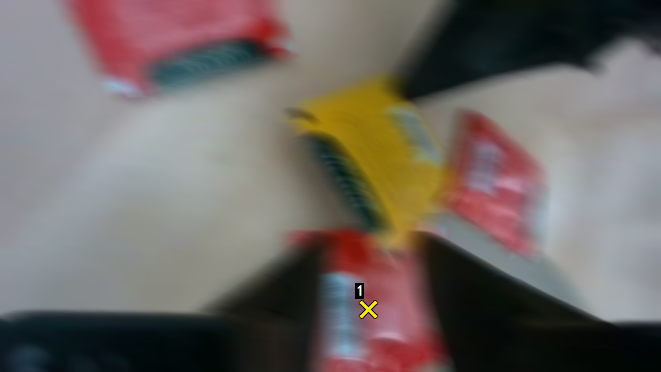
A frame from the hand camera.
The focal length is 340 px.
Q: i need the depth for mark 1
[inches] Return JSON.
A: {"estimate_in": 5.5}
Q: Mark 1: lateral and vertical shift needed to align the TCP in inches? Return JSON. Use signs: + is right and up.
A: {"right_in": 0.2, "up_in": -1.5}
